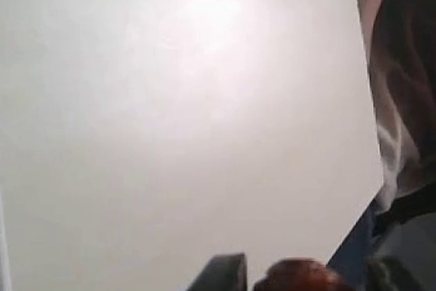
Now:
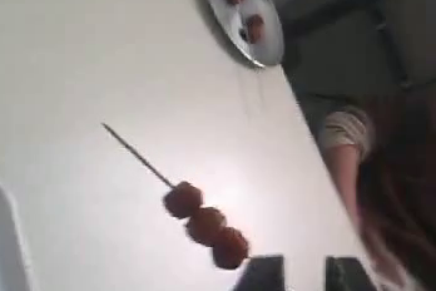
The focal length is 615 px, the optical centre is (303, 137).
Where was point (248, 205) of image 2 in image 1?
[264, 18]
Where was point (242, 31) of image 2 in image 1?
out of view
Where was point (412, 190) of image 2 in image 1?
[432, 38]
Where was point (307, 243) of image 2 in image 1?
[318, 76]
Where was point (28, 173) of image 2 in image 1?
out of view
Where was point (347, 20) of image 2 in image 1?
out of view
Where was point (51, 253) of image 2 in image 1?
[13, 27]
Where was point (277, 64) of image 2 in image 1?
out of view
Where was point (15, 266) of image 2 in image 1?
out of view
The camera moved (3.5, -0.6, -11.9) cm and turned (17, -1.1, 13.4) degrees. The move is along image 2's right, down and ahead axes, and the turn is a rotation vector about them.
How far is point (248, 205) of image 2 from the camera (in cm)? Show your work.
Same point in image 1: (264, 18)
Lens distortion: small
Without the rotation = (264, 18) rotated by (-17, 1.1, -13.4) degrees = (271, 211)
Disparity in x = 271 - 248 = 23 px
Pixels from centre = 271 - 303 = -32 px
Depth = (focal length * move right - pixels from centre * move ahead) / disparity = (615 * 3.5 - (-32) * (-11.9)) / 23 = (2152.5 - 380.8) / 23 = 1771.7 / 23 = 77.0 cm
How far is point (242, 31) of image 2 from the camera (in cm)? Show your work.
Same point in image 1: out of view, so can't triangulate
Depth by eye ~ 91.5 cm
